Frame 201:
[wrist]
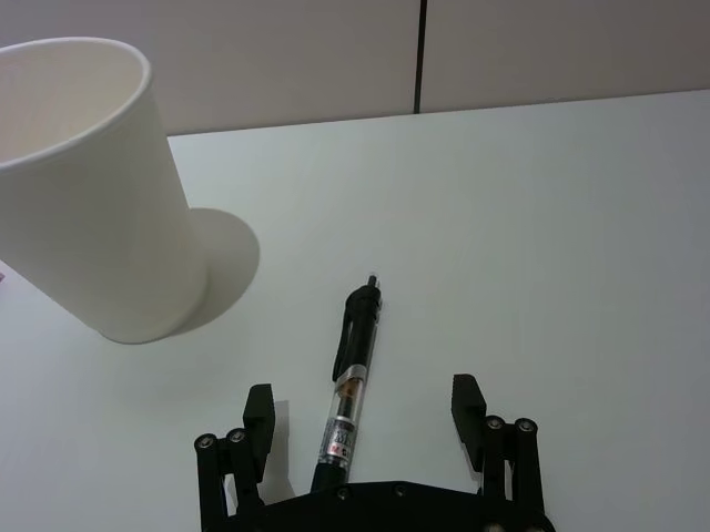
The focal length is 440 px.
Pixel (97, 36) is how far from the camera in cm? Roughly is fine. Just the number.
27

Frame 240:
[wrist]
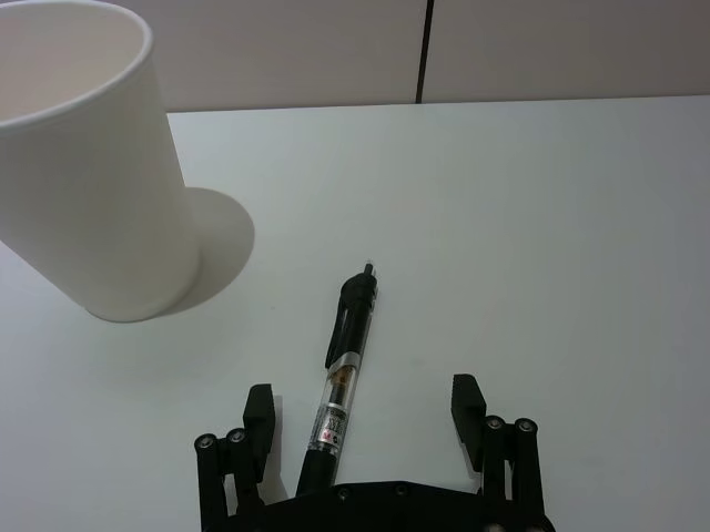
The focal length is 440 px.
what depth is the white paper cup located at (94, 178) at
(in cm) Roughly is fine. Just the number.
16

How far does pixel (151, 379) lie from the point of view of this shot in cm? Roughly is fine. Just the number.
21

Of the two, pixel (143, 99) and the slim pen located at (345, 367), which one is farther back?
slim pen located at (345, 367)

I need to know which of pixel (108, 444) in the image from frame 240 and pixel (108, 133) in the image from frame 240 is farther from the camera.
pixel (108, 444) in the image from frame 240

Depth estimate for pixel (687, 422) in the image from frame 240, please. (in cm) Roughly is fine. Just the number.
19

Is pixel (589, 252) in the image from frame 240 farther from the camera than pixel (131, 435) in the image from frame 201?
yes

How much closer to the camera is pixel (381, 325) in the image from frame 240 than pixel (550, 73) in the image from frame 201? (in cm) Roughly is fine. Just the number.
11

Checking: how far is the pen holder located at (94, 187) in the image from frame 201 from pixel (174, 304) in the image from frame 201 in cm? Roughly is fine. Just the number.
9

